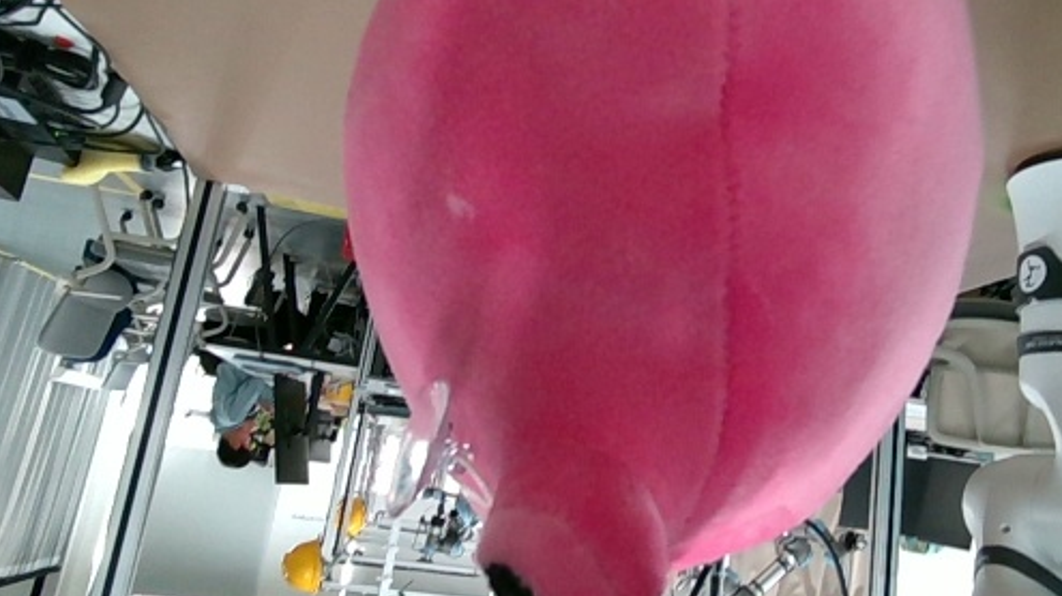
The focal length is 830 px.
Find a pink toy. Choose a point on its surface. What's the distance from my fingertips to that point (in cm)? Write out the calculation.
Where the fingertips would meet: pixel (585, 592), depth ≈ 16.4 cm
Pink toy: pixel (666, 159), depth ≈ 14.1 cm
Ahead = object depth - fingertip depth = 14.1 - 16.4 = -2.3 cm
Right of the fingertips ≈ 1.5 cm
Down from the fingertips ≈ -8.2 cm
Total distance = √(ahead² + right² + down²) = √((-2.3)² + 1.5² + (-8.2)²) = 8.6 cm
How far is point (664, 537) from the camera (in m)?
0.134
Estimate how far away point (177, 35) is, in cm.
81.2
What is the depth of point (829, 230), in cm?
14.7
